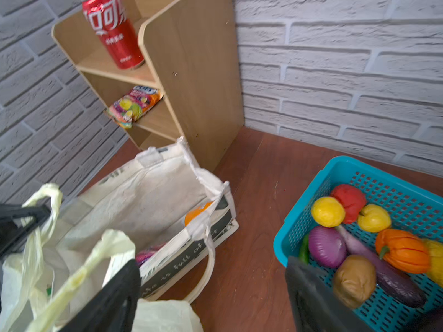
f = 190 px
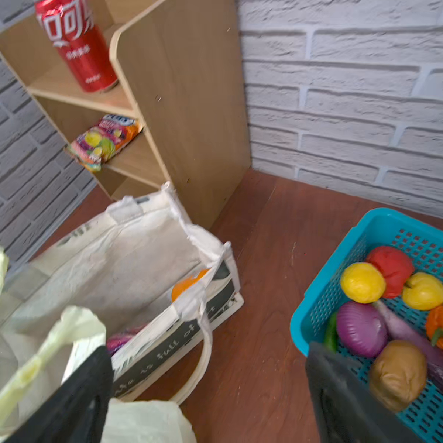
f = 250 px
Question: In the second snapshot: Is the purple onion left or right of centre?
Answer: Right.

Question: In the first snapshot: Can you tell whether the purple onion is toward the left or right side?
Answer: Right.

